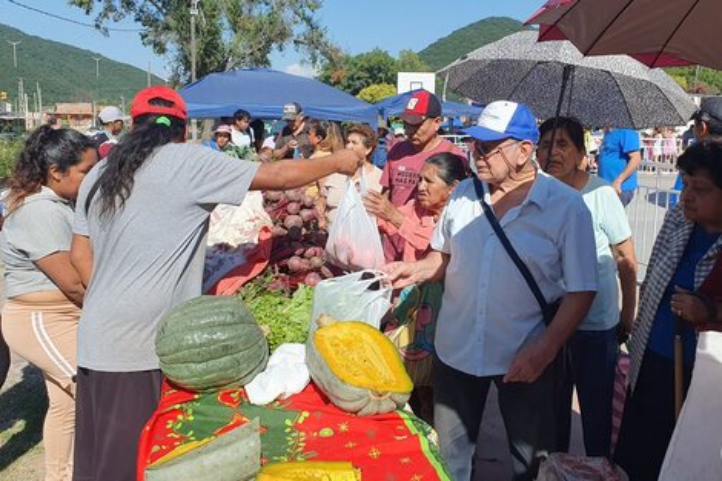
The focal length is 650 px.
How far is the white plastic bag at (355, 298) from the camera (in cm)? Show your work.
Endpoints: (312, 302), (391, 302)
Real size: about 32.4 cm
Size in the image = 391 - 312 = 79 px
Distance from the camera = focal length * real size / size in the image = 650 * 32.4 / 79 = 266.6 cm
